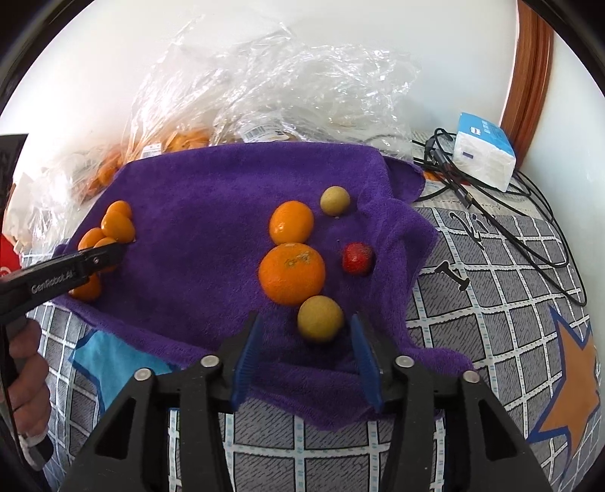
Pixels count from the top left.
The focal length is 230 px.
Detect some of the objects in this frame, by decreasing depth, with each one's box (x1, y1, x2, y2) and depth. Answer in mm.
clear plastic bag: [123, 22, 419, 162], 244 mm
black cable: [412, 128, 587, 307], 236 mm
blue white tissue pack: [452, 113, 516, 192], 207 mm
orange fruit: [107, 200, 132, 219], 195 mm
yellow-brown round fruit: [320, 186, 351, 217], 184 mm
orange fruit: [101, 211, 135, 243], 173 mm
purple towel: [58, 142, 472, 429], 165 mm
orange fruit: [269, 201, 314, 245], 162 mm
red strawberry: [342, 242, 374, 276], 151 mm
orange fruit: [258, 243, 326, 306], 133 mm
yellow-brown round fruit: [297, 296, 344, 343], 123 mm

